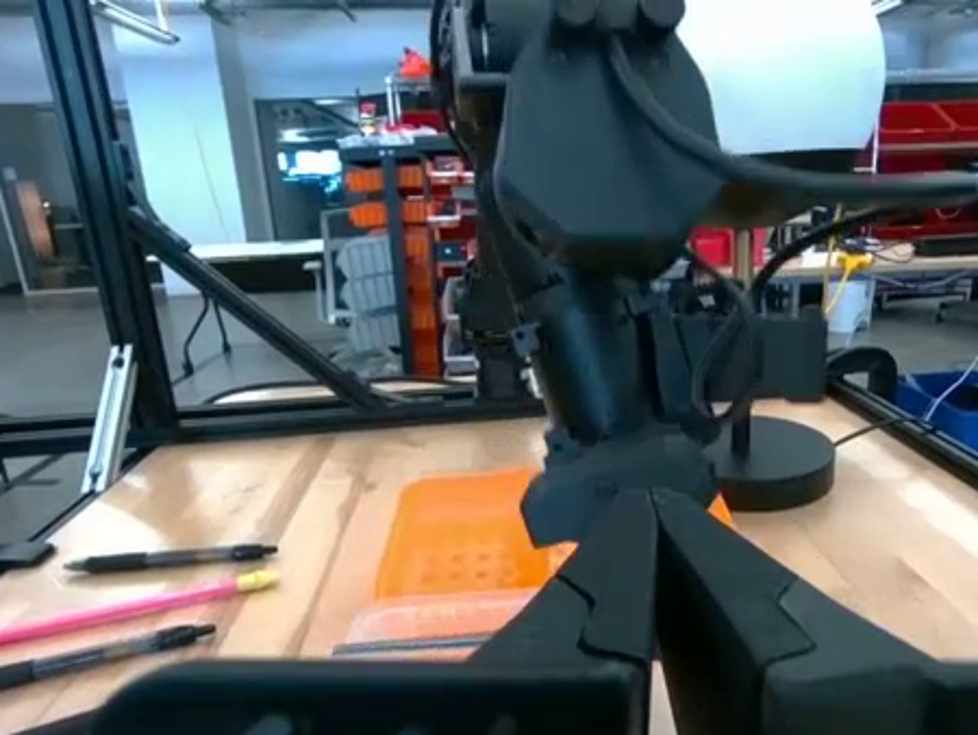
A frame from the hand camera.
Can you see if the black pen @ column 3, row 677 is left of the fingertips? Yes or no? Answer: yes
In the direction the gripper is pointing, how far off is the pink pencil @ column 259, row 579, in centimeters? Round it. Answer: 28 cm
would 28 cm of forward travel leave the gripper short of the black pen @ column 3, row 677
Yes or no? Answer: no
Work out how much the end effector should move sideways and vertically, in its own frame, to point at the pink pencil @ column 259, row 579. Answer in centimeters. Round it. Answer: 21 cm to the left; 21 cm down
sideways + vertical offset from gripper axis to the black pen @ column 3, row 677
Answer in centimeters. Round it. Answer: 31 cm to the left; 21 cm down
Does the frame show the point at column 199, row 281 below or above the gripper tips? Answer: above
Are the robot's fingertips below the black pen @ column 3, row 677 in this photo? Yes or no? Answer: no
